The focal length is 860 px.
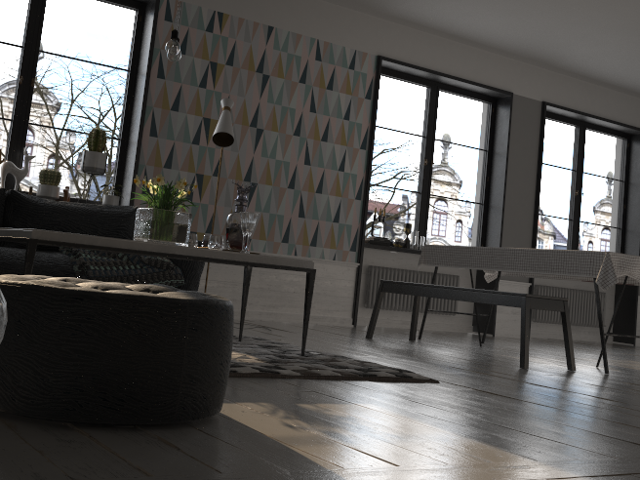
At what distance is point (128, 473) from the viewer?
5.82ft

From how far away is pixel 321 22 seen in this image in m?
7.96

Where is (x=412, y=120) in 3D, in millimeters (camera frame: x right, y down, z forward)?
(5150, -6676, 47793)

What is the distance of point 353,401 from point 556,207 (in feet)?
174

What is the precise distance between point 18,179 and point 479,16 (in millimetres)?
4345

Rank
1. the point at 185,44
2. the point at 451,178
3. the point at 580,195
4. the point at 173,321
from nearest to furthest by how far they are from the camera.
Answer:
the point at 173,321 → the point at 185,44 → the point at 580,195 → the point at 451,178

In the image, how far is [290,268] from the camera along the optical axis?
4.39 meters

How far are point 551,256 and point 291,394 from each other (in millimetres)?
3368

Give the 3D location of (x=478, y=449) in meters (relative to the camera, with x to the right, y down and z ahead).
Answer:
(0.44, 0.58, 2.45)

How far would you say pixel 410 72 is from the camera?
8692mm

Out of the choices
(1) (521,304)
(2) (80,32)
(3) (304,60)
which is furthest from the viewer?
(2) (80,32)

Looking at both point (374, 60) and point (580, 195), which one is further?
point (580, 195)

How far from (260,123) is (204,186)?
79 cm

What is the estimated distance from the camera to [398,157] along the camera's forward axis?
155 ft

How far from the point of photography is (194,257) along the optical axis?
411 cm

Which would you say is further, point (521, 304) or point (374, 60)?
point (374, 60)

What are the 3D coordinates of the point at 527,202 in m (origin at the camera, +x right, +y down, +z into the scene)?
(2.27, -0.41, 9.44)

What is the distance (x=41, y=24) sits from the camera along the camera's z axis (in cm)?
678

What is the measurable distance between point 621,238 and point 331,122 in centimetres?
454

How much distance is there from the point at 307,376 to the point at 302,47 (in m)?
4.78

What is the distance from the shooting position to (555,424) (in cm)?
307

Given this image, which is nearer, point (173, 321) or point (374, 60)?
point (173, 321)

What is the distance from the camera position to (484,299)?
18.8 ft
